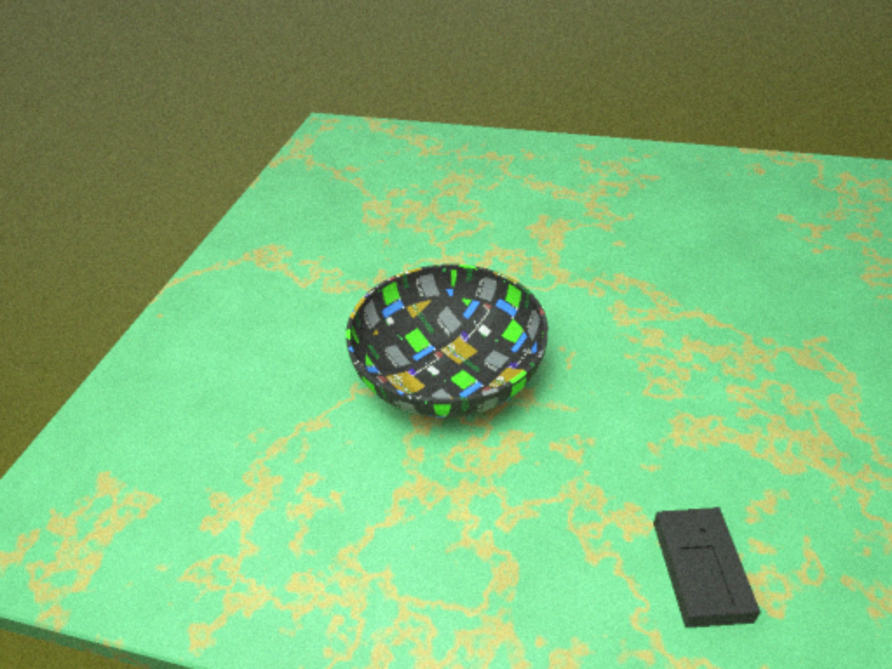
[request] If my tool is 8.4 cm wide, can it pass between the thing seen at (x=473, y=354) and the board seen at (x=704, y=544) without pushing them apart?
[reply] Yes.
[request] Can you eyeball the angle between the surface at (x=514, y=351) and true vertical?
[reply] 54 deg.
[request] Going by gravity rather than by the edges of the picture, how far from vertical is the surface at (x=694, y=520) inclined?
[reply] 89 deg.
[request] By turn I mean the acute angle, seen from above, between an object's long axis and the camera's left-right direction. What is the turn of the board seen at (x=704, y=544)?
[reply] 87 deg.
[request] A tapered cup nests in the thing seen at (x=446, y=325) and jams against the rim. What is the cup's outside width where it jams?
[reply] 16.6 cm.
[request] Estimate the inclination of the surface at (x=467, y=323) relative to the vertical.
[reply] 58 deg.
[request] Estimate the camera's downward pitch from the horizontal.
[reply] 43 deg.
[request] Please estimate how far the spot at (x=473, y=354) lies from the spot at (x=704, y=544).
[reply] 26.0 cm.
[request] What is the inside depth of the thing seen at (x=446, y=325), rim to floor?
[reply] 5.4 cm.
